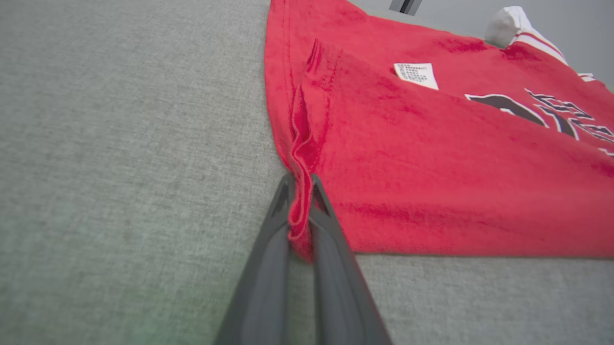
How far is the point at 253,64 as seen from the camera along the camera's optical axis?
15.1 cm

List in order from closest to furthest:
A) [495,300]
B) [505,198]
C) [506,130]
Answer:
1. [495,300]
2. [505,198]
3. [506,130]

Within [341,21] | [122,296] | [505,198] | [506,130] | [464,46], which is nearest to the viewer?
[122,296]

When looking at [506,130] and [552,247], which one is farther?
[506,130]

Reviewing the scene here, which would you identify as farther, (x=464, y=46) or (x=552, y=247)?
(x=464, y=46)

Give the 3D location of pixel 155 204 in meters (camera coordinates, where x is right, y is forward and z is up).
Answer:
(-0.059, 0.090, -0.015)

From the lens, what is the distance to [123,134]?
10.4 centimetres

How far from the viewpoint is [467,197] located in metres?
0.115

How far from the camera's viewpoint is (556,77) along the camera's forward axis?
0.710ft

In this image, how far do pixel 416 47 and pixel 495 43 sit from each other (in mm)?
154

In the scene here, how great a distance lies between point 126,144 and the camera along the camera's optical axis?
102 mm

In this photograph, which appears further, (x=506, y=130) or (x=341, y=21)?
(x=341, y=21)

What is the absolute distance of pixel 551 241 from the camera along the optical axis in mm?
112

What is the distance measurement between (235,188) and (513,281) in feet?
0.421

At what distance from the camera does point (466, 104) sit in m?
0.156

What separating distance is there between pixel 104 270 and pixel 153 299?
0.020 meters

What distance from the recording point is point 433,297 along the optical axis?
90 millimetres

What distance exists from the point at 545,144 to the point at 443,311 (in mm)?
137

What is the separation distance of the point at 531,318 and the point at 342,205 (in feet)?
0.302

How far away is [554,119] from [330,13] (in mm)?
199

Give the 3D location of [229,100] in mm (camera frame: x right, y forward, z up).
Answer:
(-42, 127, 35)

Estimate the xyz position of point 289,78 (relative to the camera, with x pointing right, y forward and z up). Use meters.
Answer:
(-0.010, 0.145, 0.054)

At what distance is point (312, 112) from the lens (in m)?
0.127
